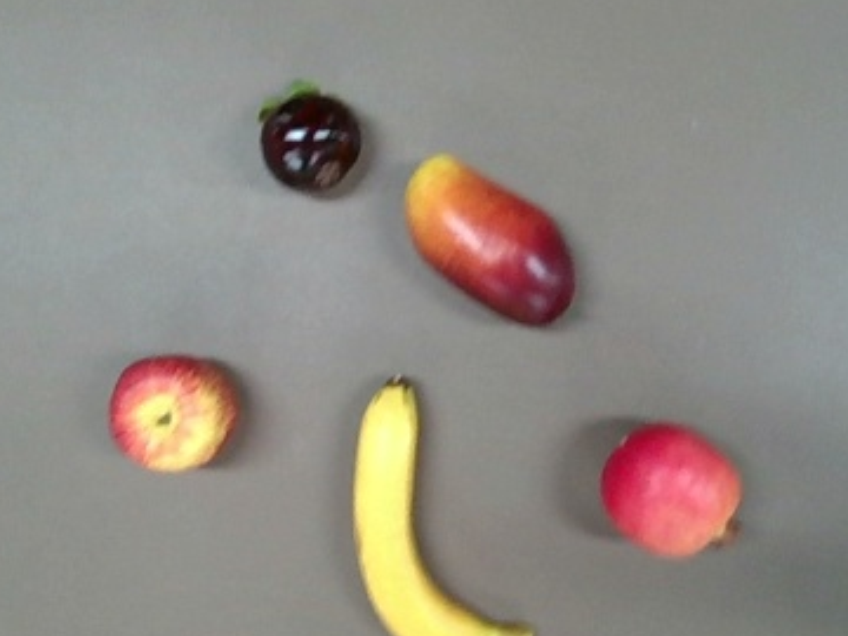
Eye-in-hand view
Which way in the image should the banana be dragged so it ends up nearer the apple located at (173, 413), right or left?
Left
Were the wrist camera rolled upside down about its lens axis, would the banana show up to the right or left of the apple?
Left
